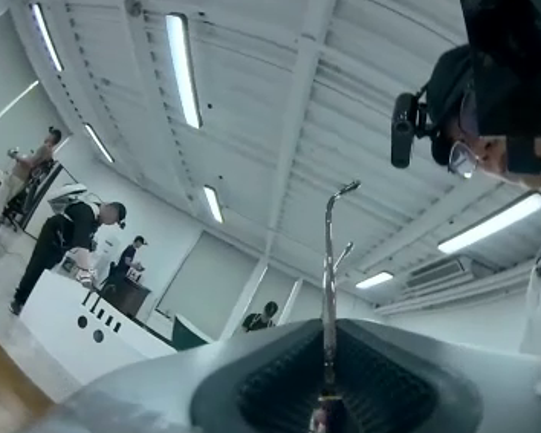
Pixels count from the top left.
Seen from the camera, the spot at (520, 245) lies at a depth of 5 feet.
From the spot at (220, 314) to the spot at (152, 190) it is 11 feet.
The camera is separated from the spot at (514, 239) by 5 feet.
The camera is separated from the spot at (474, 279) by 7 feet.
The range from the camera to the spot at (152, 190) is 18 feet.
